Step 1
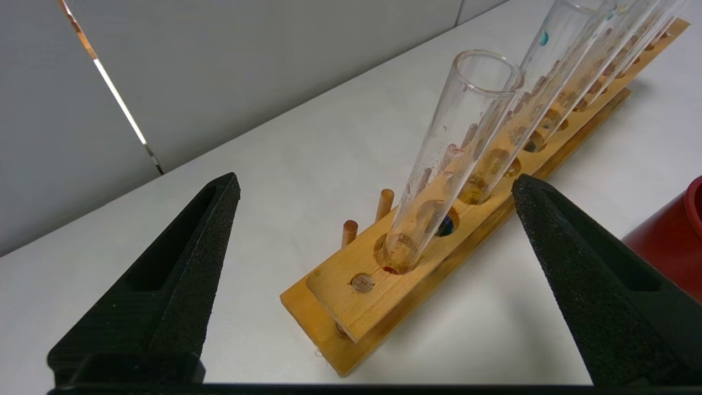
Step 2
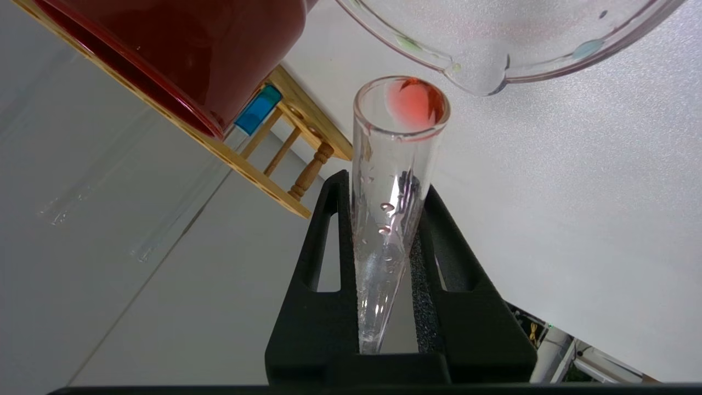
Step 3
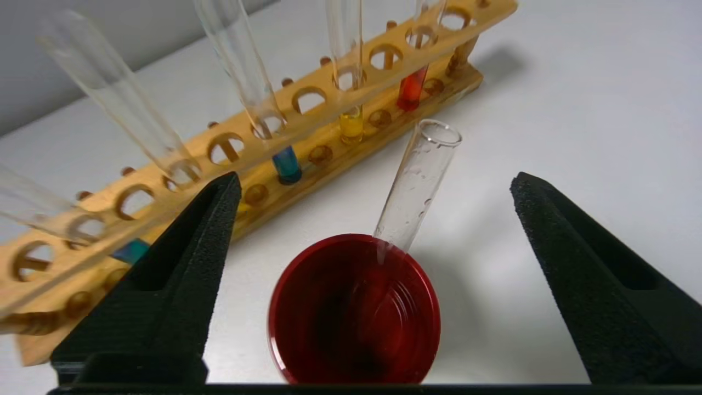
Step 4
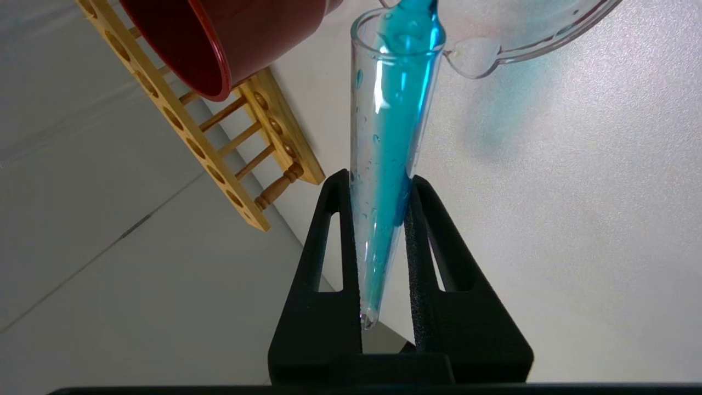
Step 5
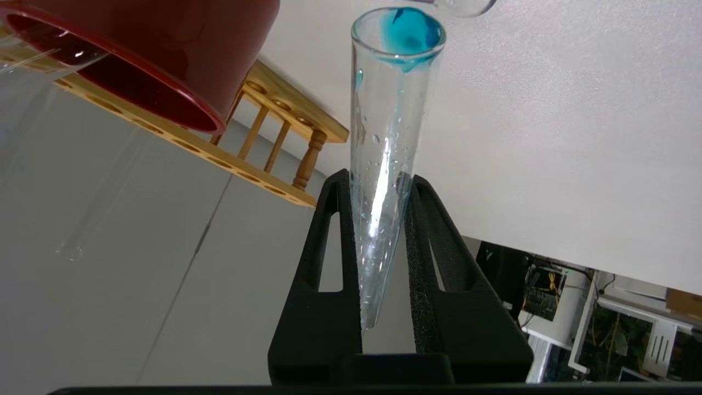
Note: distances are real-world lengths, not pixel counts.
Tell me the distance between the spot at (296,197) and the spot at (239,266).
~28.2 centimetres

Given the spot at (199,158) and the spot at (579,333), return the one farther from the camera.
The spot at (579,333), it's more distant.

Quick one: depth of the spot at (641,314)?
Looks like 242.2 centimetres.

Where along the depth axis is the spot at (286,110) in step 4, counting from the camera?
It's 32.5 centimetres away.

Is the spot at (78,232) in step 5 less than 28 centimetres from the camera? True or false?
False.

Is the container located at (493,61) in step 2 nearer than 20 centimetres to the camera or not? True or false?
True.

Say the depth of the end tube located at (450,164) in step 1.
Looks like 10.9 centimetres.

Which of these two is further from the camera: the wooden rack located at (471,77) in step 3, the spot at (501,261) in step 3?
That would be the wooden rack located at (471,77) in step 3.

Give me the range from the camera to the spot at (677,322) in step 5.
About 225.5 centimetres.

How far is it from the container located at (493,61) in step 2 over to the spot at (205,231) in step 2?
Approximately 51.0 centimetres.

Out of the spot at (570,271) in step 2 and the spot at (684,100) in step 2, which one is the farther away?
the spot at (570,271) in step 2

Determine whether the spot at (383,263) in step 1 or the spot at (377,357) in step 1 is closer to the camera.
The spot at (383,263) in step 1 is nearer.

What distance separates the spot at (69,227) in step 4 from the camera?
Somewhere near 42.6 centimetres.

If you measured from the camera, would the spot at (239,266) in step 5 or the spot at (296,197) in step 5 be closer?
The closer one is the spot at (296,197) in step 5.

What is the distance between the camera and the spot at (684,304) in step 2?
That's 22.3 centimetres.

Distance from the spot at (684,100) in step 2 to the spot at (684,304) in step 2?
It's about 18.4 centimetres.

